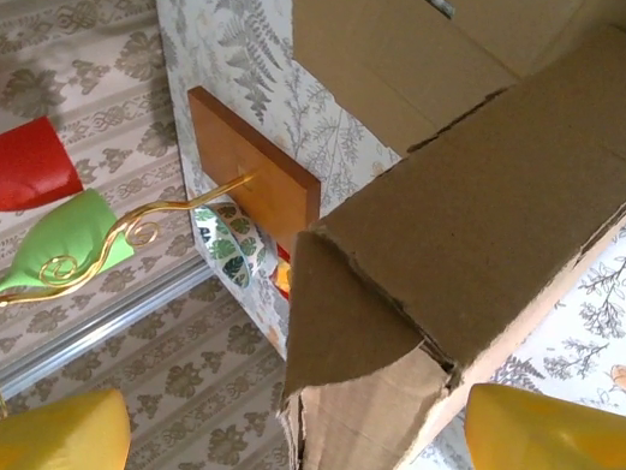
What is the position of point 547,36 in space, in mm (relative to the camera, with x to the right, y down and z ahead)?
(105, -89, 213)

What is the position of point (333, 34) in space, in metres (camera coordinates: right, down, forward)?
(0.014, -0.137, 0.320)

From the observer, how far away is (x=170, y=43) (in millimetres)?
541

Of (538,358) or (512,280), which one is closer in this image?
(512,280)

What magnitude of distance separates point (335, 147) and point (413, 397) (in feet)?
0.92

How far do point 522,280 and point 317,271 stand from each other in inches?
1.95

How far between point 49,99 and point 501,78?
1.634 ft

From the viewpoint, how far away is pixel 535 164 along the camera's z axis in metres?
0.14

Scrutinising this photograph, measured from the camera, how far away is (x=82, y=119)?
573 mm

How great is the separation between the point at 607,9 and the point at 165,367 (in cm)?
85.5

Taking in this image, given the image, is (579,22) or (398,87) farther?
(398,87)

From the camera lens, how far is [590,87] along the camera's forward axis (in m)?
0.17

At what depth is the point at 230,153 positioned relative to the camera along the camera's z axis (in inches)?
20.37

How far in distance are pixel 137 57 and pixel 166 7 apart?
0.09 m

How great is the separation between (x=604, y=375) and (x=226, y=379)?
697 millimetres

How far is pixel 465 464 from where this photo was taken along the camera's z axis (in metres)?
0.48

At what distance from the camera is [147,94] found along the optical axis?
0.61 m

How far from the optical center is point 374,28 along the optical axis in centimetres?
28.9

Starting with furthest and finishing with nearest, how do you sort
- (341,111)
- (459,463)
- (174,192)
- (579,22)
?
(174,192) → (459,463) → (341,111) → (579,22)

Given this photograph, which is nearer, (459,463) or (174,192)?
(459,463)

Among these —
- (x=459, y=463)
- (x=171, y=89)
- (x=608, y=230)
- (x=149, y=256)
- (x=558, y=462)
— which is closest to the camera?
(x=558, y=462)

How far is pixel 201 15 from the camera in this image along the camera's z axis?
451mm

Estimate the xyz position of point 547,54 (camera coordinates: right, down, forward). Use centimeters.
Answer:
(10.7, -8.3, 21.7)
